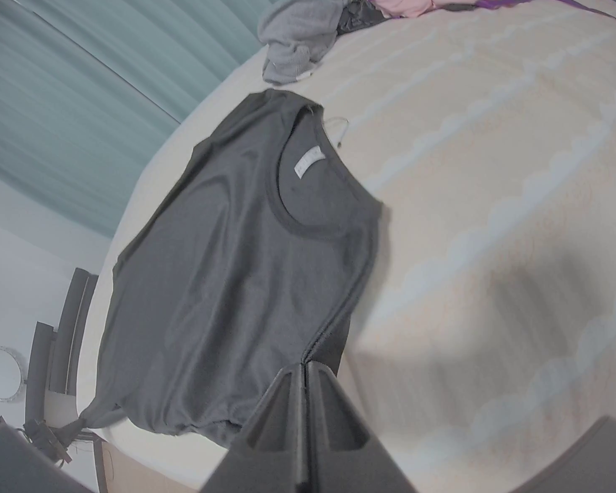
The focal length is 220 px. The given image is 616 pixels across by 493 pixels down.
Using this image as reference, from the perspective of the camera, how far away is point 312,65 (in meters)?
0.30

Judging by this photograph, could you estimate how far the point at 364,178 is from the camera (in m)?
0.15

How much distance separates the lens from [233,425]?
0.11 metres

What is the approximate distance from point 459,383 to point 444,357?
1.4 cm

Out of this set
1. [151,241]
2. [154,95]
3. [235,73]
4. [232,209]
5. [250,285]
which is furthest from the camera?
[154,95]

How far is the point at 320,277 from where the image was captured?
13.0 centimetres

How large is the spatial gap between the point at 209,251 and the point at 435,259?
20.2 cm

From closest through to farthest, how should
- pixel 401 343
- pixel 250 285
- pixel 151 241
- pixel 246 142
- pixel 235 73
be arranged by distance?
pixel 401 343 < pixel 250 285 < pixel 246 142 < pixel 151 241 < pixel 235 73

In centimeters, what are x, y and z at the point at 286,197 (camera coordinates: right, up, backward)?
(-1.9, 4.3, -18.8)

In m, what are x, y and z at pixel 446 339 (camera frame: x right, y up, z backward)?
(0.065, -0.042, -0.086)

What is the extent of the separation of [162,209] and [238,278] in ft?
1.12

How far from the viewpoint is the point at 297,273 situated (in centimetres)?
14.2

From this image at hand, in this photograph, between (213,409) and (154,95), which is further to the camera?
(154,95)

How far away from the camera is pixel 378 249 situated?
0.12 metres

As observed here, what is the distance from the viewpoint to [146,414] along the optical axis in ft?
0.49

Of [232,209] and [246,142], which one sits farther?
[246,142]

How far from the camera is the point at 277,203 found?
186 millimetres

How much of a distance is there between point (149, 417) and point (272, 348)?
17.5 centimetres

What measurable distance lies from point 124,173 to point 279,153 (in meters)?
2.03

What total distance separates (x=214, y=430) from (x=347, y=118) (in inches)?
11.10

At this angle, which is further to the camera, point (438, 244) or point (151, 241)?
point (151, 241)

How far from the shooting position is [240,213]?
210 mm

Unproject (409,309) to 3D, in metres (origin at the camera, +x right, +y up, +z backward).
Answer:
(0.051, -0.032, -0.102)
